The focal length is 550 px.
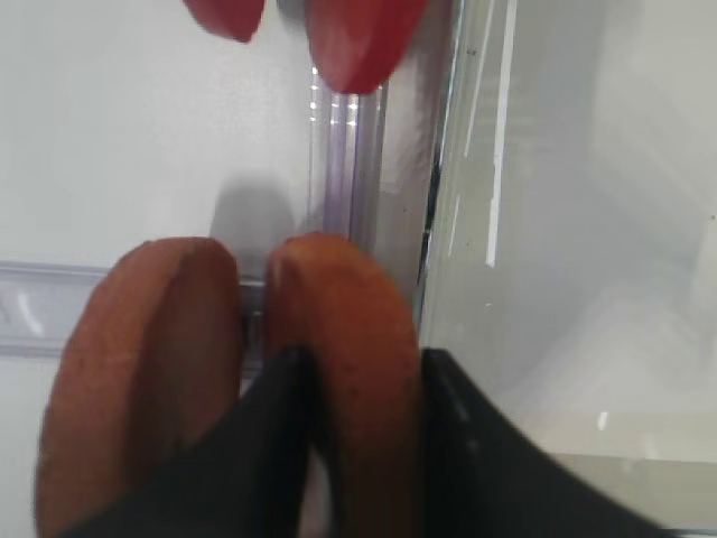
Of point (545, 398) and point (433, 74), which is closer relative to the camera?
point (433, 74)

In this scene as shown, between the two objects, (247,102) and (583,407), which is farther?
(583,407)

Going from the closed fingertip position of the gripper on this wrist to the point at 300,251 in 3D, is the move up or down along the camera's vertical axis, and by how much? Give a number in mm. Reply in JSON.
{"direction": "up", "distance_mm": 26}

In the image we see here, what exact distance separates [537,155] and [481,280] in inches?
1.72

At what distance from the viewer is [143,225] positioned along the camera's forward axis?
0.17m

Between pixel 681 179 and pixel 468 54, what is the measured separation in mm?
76

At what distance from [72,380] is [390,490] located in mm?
56

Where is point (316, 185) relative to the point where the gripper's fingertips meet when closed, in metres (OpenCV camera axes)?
(-0.014, -0.046, 0.047)

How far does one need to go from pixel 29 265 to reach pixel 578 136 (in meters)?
0.17

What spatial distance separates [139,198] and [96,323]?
0.256 ft

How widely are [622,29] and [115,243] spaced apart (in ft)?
0.53

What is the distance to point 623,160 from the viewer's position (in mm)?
167

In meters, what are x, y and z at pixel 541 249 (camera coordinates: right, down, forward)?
(0.058, 0.002, 0.177)

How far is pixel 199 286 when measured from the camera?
4.89 inches

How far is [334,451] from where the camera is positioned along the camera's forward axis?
0.10 metres

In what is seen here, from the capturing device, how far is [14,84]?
156mm

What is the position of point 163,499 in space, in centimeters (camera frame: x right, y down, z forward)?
(-2.3, 3.0, 6.6)

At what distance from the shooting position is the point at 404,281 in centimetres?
18.1

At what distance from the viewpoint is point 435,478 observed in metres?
0.10

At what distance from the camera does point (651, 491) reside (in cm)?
20.7

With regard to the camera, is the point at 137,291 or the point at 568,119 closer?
the point at 137,291

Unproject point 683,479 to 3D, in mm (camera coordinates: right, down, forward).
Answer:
(120, 87, 205)

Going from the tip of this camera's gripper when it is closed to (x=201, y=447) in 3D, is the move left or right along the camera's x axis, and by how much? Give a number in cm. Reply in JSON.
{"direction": "left", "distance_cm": 2.4}

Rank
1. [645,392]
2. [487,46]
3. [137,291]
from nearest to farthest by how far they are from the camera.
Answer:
[137,291], [487,46], [645,392]

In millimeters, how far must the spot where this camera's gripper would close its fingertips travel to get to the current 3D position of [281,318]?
29

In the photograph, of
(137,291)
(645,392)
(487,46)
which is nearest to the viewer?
(137,291)

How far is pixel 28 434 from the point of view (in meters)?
0.20
